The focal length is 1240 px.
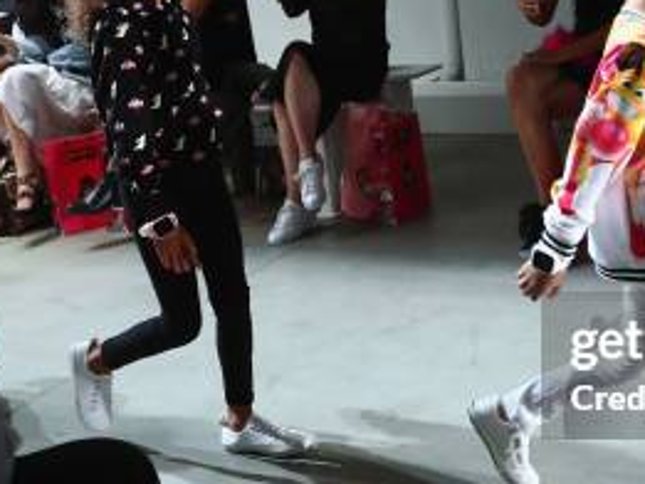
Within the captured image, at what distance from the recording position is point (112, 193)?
368 cm

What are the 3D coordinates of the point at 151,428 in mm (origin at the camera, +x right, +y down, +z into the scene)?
(-428, 470, 3188)

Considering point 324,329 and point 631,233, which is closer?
point 631,233

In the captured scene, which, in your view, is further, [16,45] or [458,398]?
[16,45]

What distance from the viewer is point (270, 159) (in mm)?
5177

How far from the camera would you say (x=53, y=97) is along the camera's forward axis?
17.0ft

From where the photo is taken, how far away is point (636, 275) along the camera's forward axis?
84.5 inches

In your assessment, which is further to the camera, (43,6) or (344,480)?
(43,6)

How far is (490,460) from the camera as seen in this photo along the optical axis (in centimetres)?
276

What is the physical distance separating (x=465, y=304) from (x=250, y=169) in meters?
1.84

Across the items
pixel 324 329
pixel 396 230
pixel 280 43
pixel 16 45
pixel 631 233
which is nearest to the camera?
pixel 631 233

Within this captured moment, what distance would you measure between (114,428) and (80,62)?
2311mm

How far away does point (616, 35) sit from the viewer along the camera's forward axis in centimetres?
210

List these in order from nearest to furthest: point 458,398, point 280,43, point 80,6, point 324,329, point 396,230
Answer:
point 80,6, point 458,398, point 324,329, point 396,230, point 280,43

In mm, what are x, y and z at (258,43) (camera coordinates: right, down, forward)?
(-362, -1129, 7027)

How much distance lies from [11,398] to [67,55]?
6.66ft

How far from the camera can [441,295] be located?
3.80 metres

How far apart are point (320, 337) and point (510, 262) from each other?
29.6 inches

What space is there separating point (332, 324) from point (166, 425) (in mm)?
697

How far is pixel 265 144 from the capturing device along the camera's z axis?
524cm

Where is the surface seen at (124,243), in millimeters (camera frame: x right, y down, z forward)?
(-776, 3, 4953)

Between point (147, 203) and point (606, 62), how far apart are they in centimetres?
96

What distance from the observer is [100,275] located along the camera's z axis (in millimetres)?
4575
